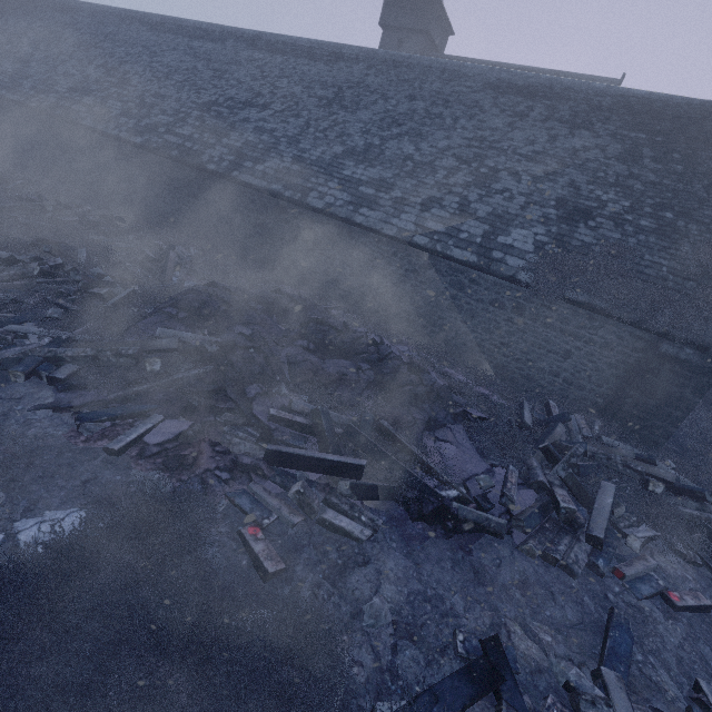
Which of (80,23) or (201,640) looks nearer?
(201,640)

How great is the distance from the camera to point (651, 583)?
5066 millimetres

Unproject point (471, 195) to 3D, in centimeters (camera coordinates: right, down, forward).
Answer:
(348, -486, 1077)

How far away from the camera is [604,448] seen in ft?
24.7

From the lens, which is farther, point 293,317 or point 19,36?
point 19,36

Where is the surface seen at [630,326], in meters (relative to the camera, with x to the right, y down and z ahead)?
(6.61, -0.71, 8.58)

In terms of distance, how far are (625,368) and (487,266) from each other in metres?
4.21

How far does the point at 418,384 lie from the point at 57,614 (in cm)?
608

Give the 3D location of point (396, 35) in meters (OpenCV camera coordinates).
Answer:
(2.81, -22.20, 24.62)

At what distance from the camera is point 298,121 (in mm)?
13641

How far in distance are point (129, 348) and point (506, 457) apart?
21.9 ft

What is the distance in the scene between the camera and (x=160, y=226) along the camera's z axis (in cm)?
1529

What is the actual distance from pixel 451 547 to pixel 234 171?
1339cm

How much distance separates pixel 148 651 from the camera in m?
2.79

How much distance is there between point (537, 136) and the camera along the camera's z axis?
11539 millimetres

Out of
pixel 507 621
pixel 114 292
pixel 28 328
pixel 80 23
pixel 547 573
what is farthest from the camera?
pixel 80 23

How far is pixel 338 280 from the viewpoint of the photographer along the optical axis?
39.1ft

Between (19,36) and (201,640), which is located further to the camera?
(19,36)

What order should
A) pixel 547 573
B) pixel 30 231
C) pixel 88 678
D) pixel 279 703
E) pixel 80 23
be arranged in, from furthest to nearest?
pixel 80 23
pixel 30 231
pixel 547 573
pixel 279 703
pixel 88 678

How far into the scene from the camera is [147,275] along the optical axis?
9.41m

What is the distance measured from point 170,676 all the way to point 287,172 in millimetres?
13089

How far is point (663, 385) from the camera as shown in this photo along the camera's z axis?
823 centimetres

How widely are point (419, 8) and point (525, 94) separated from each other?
17378 mm
